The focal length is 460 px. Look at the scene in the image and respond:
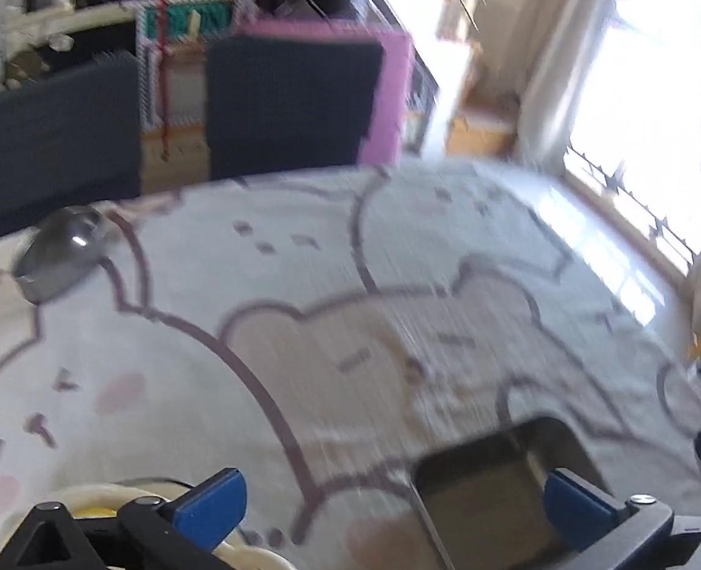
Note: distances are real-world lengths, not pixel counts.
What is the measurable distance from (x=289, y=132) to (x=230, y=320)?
28.63 inches

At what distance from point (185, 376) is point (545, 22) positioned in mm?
3031

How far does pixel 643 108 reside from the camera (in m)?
2.184

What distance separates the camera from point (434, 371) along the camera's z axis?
0.389m

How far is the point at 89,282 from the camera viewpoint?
418mm

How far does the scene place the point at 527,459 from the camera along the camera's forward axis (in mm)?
331

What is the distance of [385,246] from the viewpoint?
20.29 inches

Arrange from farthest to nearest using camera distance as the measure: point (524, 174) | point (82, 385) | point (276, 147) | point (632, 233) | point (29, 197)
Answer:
point (524, 174) → point (632, 233) → point (276, 147) → point (29, 197) → point (82, 385)

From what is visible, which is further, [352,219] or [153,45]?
[153,45]

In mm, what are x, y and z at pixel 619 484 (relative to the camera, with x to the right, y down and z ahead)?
(232, 165, 318)

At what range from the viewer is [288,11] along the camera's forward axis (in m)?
1.646

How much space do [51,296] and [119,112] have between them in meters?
0.544

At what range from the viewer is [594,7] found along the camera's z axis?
203.1cm

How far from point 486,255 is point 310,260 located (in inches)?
8.27

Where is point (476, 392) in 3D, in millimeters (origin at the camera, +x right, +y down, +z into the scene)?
(108, 91, 377)

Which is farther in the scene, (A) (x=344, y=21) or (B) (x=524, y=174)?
(B) (x=524, y=174)

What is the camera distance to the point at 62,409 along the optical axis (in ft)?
1.016

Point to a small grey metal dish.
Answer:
[63,254]
